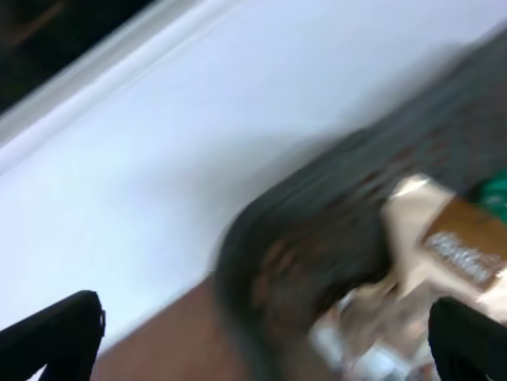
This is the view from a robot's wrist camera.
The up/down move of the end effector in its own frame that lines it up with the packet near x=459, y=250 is 0.122 metres down.
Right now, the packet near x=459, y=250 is 0.297 metres from the gripper tips.
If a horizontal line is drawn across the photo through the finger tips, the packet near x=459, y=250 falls above it.
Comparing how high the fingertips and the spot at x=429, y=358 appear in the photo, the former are higher.
